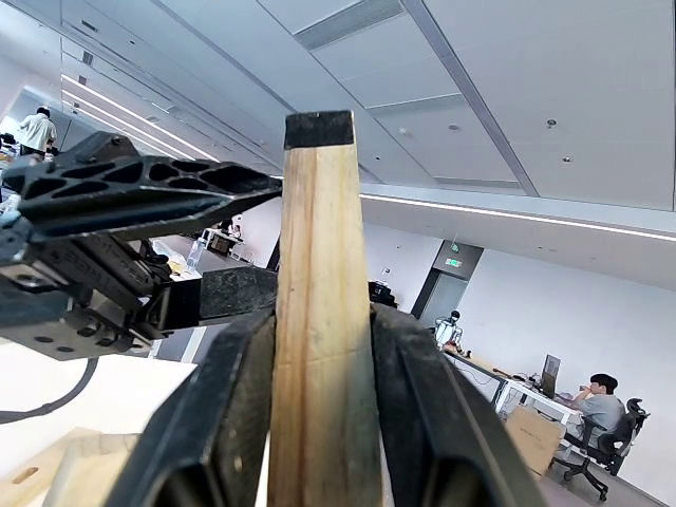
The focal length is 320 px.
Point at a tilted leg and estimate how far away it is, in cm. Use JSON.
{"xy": [320, 232], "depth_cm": 9.7}
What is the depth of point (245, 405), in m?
0.064
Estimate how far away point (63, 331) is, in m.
0.130
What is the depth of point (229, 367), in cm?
6.4
